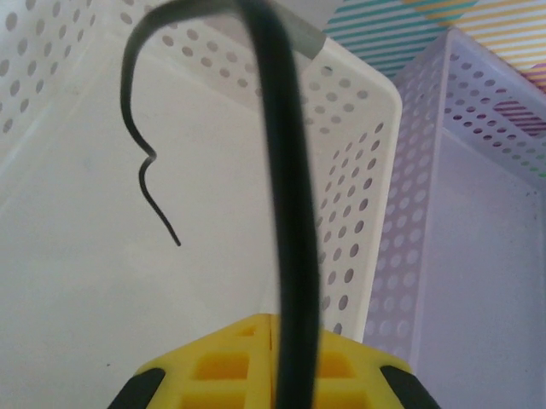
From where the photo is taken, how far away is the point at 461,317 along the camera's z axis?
0.963 ft

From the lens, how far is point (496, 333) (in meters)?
0.304

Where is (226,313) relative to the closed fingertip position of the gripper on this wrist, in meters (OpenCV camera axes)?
(-0.028, 0.034, 0.122)

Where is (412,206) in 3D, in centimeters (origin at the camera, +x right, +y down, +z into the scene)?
(9.5, 0.1, 21.9)

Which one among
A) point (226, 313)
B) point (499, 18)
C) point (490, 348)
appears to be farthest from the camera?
point (490, 348)

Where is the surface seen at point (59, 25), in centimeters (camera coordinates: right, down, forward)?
(-11.5, -9.9, 18.2)

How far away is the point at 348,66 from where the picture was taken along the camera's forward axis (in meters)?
0.211

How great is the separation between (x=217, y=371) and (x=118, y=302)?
0.144m

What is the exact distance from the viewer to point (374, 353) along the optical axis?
0.068 m

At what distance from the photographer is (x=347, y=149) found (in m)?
0.249

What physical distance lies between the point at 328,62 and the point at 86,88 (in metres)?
0.158

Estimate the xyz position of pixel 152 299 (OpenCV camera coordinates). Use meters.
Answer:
(-0.069, 0.056, 0.200)

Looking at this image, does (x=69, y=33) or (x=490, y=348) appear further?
(x=490, y=348)

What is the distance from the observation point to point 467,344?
28.7 centimetres

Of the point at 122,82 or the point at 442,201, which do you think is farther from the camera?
the point at 442,201

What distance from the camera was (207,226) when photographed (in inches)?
8.88

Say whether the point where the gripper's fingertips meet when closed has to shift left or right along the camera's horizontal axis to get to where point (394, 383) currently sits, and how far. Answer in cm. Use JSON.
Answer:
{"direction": "right", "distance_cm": 2.1}

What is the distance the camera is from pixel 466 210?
1.103 feet

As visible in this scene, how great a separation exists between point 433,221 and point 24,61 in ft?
1.073

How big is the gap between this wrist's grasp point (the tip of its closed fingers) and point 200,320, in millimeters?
128

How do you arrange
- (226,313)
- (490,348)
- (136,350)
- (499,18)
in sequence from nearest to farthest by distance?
(136,350), (226,313), (499,18), (490,348)

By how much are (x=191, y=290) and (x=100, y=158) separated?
0.334ft

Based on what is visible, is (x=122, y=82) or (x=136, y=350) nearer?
(x=136, y=350)

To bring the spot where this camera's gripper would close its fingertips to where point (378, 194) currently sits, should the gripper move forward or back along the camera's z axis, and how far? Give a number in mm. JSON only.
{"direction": "forward", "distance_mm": 99}

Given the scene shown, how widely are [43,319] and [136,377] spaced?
0.500ft

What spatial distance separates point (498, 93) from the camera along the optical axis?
306mm

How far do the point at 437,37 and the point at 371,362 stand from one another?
0.308m
